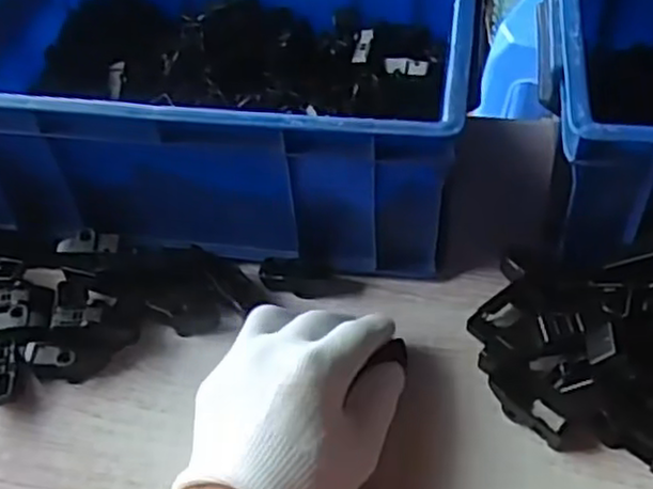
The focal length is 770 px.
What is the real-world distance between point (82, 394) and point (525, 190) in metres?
0.320

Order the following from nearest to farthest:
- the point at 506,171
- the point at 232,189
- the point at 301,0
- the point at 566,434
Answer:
the point at 566,434
the point at 232,189
the point at 506,171
the point at 301,0

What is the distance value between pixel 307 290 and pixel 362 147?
119 mm

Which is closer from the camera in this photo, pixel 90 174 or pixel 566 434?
pixel 566 434

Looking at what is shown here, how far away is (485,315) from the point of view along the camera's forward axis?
1.539 feet

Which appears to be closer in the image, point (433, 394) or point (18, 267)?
point (433, 394)

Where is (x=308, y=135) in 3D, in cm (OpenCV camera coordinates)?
(-1.0, -5.9, 41.2)

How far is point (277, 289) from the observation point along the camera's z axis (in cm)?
49.0

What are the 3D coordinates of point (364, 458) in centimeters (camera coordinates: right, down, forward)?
(1.9, 10.6, 38.1)

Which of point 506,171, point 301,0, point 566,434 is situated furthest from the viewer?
point 301,0

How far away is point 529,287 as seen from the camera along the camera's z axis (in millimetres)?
467

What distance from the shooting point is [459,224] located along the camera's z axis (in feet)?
1.705

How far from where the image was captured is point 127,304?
47.6 cm

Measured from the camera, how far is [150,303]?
0.470 m

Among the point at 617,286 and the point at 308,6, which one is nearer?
the point at 617,286

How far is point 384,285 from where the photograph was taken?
492 mm

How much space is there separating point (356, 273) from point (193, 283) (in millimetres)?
101

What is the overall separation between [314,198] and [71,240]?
6.81 inches

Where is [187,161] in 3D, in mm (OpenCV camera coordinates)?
(-82, -49, 455)

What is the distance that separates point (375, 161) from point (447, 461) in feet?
0.546

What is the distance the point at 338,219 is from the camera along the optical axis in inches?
18.43

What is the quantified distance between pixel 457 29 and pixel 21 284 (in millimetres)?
318

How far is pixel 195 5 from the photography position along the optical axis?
0.648 m
